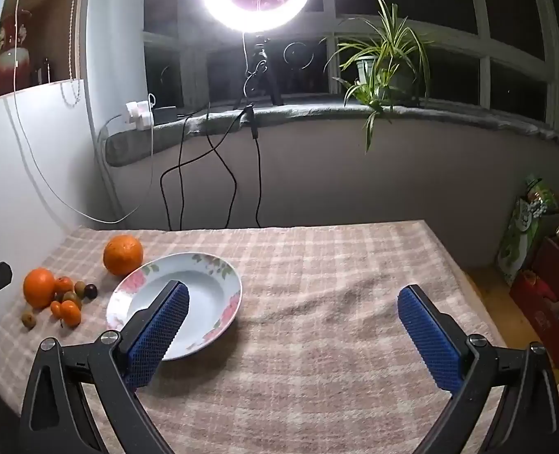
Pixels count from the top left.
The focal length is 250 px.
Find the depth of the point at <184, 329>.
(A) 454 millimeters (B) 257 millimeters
(B) 257 millimeters

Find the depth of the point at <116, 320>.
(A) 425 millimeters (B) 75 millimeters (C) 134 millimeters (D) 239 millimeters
(D) 239 millimeters

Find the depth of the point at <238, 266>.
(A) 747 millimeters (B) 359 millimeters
(B) 359 millimeters

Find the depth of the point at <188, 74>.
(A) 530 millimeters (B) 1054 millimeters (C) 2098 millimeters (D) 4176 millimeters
(B) 1054 millimeters

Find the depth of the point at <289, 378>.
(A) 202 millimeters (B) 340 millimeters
(A) 202 millimeters

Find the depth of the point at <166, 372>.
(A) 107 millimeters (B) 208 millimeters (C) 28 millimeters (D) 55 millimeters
(B) 208 millimeters

